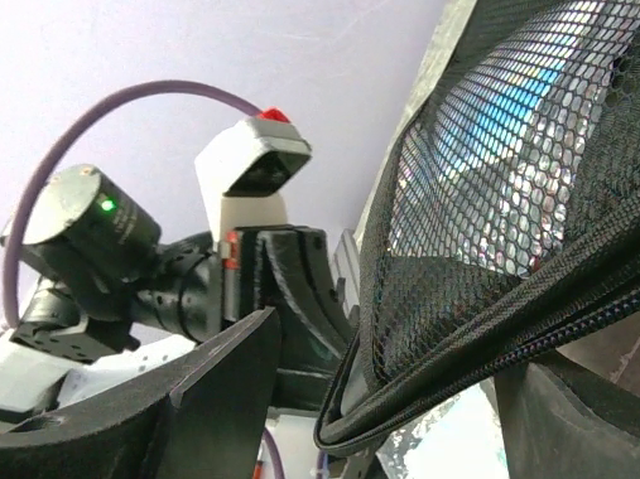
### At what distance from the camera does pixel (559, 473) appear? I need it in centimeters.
8 centimeters

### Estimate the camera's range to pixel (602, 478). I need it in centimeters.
6 centimeters

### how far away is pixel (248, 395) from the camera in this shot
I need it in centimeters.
12 centimeters

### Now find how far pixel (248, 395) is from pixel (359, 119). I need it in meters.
0.61 meters

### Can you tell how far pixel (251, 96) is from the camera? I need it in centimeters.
69 centimeters

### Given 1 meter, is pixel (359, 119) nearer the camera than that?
Yes

